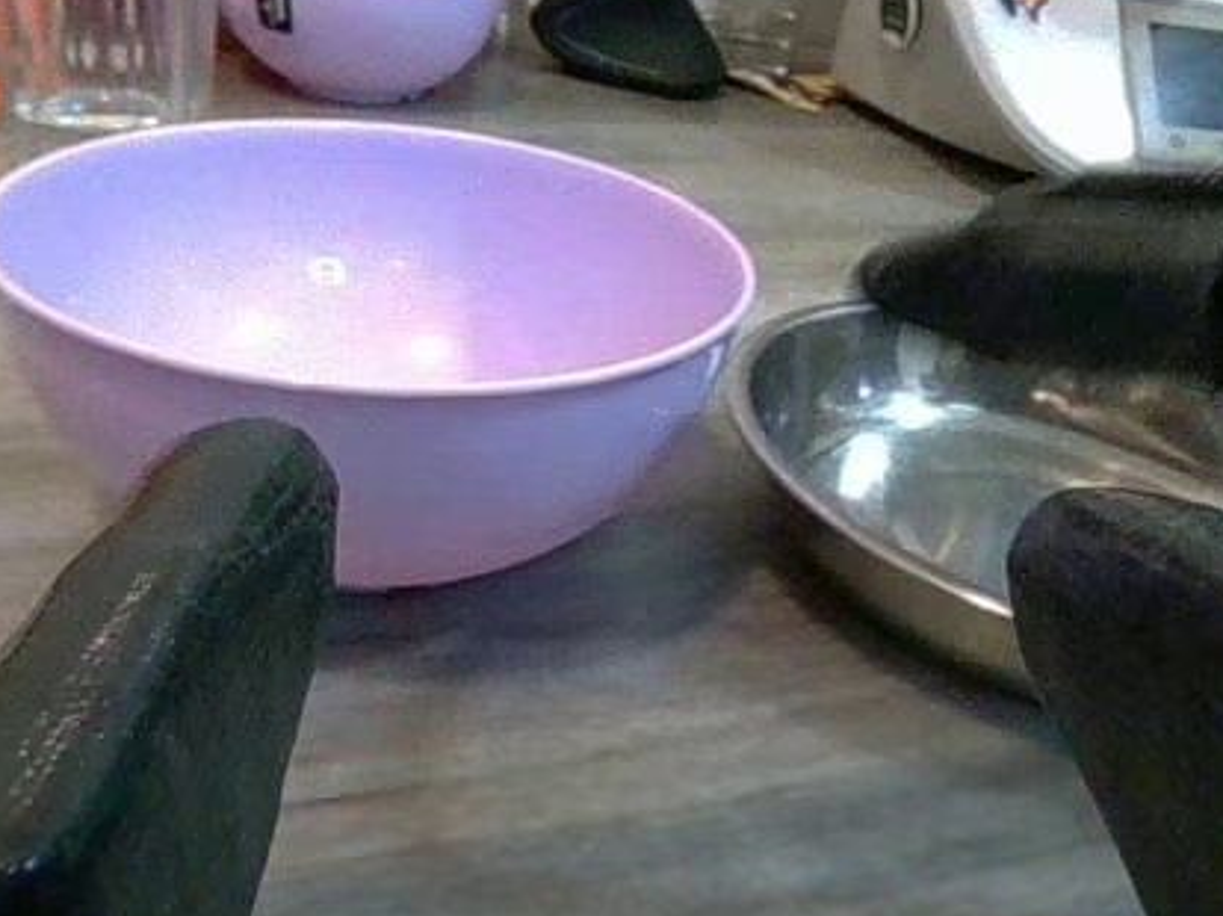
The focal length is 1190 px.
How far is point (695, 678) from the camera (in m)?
0.217
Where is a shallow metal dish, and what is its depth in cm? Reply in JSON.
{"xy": [917, 447], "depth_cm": 28.6}
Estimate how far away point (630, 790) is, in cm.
19.1
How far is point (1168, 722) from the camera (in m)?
0.082
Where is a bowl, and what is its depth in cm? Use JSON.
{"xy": [491, 320], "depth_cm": 28.0}
